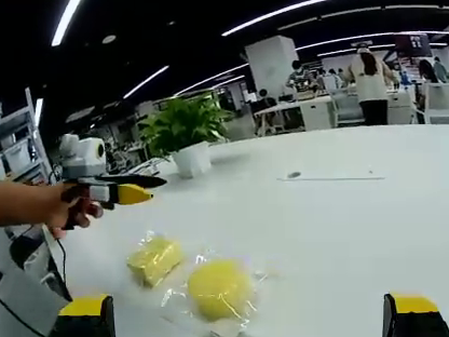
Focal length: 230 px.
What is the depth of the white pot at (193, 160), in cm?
92.0
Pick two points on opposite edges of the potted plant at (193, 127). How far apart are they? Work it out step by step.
True span ≈ 28.3 cm
Edges: (165, 156), (216, 105)
Apparent span = √((216 - 165)² + (156 - 105)²) = 72 px
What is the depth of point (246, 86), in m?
5.614
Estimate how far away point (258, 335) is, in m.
0.229
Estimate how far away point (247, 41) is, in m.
4.843
